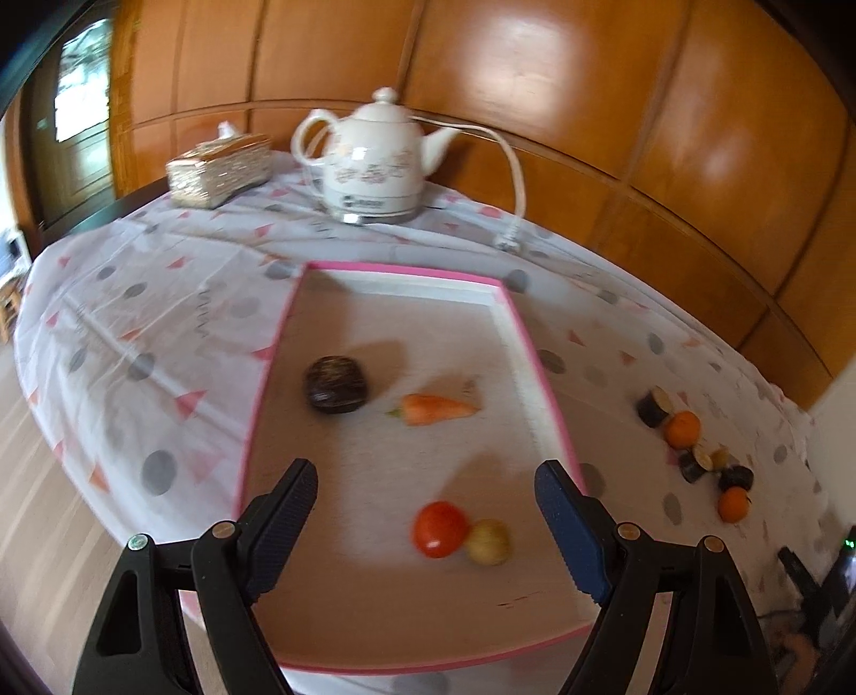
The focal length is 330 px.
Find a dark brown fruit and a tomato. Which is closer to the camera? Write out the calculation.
Dark brown fruit: pixel (334, 382), depth ≈ 19.5 cm
Tomato: pixel (441, 527), depth ≈ 14.8 cm
Comparison: 14.8 < 19.5
Closer to the camera: tomato
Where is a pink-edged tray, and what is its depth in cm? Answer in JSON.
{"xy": [358, 602], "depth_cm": 13.4}
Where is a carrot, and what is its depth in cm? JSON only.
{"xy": [420, 409], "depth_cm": 20.0}
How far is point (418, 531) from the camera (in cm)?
14.9
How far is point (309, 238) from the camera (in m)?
0.347
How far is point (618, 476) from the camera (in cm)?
22.0
